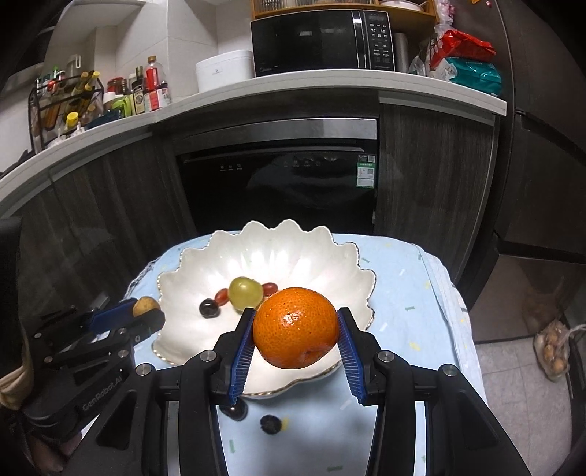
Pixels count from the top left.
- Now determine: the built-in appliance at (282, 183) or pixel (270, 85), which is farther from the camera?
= built-in appliance at (282, 183)
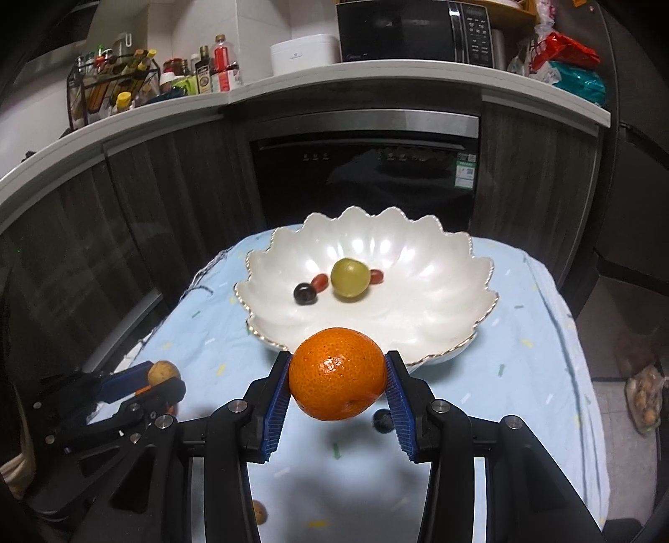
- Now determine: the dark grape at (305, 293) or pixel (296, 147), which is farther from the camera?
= pixel (296, 147)
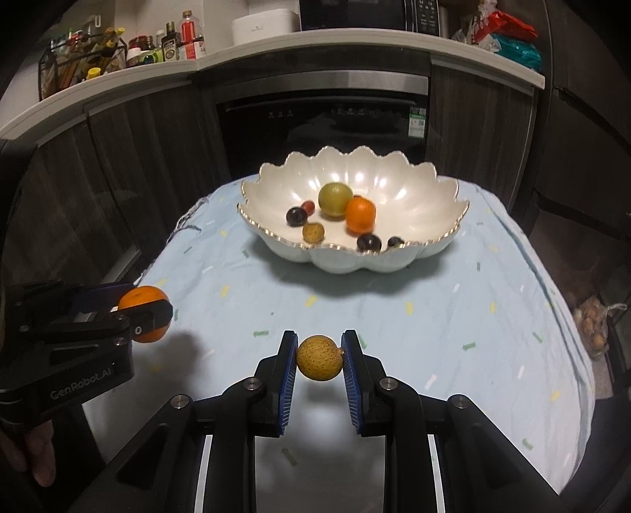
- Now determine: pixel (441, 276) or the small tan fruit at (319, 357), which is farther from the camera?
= pixel (441, 276)
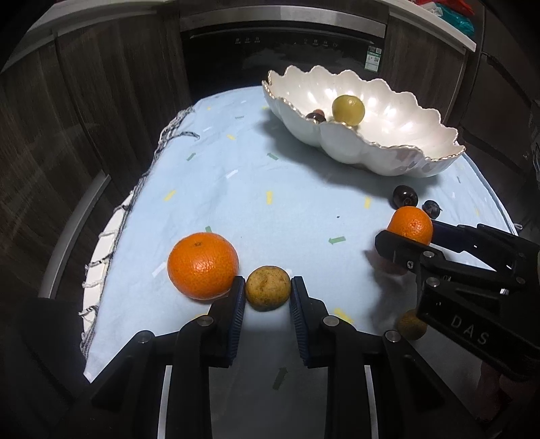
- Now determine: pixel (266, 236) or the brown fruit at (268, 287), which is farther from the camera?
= pixel (266, 236)
